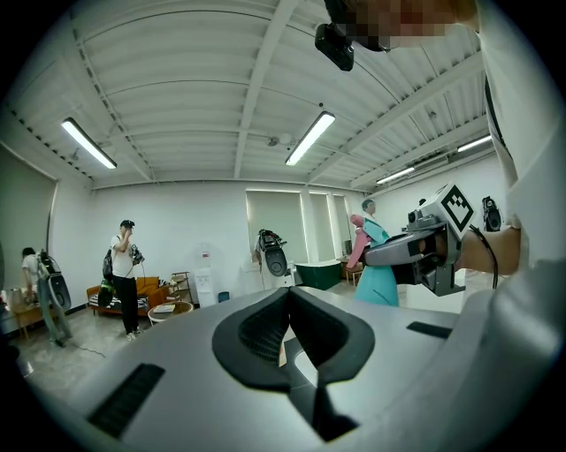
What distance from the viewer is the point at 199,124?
1.349m

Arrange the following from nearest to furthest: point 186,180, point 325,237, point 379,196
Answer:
point 186,180 < point 325,237 < point 379,196

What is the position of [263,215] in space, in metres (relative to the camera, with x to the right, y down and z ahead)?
(-0.485, -0.227, 3.128)

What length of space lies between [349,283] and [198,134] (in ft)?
13.022

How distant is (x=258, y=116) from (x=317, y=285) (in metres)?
3.109

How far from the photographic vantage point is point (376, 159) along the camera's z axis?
8.727 ft

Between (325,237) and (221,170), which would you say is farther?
(325,237)

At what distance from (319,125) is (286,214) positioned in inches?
89.14

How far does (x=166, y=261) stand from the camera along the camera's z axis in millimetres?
2053

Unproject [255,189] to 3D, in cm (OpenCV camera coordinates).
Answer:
(-69.7, -86.1, 307.6)

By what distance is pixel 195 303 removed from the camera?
7.016 ft

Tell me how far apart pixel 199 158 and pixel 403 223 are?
6.048 metres

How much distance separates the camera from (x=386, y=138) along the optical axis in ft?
6.171

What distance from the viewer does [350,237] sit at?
13.983ft

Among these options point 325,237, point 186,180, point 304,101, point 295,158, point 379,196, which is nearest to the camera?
point 304,101

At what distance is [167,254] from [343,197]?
512.7 cm

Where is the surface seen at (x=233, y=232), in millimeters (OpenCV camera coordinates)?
(-1082, 153, 2702)

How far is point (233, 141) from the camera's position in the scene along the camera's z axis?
6.012 feet

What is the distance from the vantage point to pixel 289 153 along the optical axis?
235.9 cm

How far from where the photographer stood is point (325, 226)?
385.8 cm

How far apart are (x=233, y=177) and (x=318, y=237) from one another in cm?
268.4

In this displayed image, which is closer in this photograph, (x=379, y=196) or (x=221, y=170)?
(x=221, y=170)
